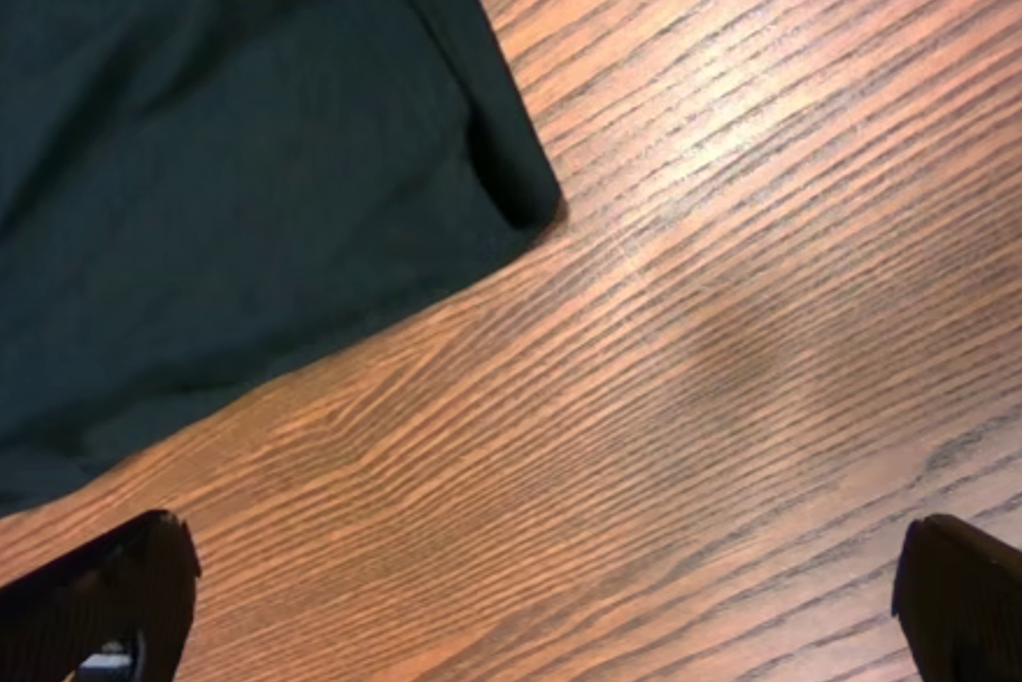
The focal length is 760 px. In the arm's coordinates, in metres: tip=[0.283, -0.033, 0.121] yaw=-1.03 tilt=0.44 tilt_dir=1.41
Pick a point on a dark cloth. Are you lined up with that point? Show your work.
Dark cloth: pixel (175, 159)
Spot straight below the gripper: (703, 335)
Error right in the image ≈ -0.196 m
Error up in the image ≈ 0.049 m
Image right, in the arm's axes = (cos(yaw), sin(yaw)) = (cos(-1.03), sin(-1.03)) = (0.515, -0.857)
Image up, in the arm's axes = (-sin(yaw), cos(yaw)) = (0.857, 0.515)
Move = error right × image right + error up × image up = -0.196 × (0.515, -0.857) + 0.049 × (0.857, 0.515) = (-0.059, 0.193) m
Goal = tip + move = (0.283, -0.033) + (-0.059, 0.193) = (0.224, 0.160) m
Length of the move = √((-0.059)² + 0.193²) = 0.202 m
Lined up (within 0.02 m)? 0.202 ≥ 0.02, so no
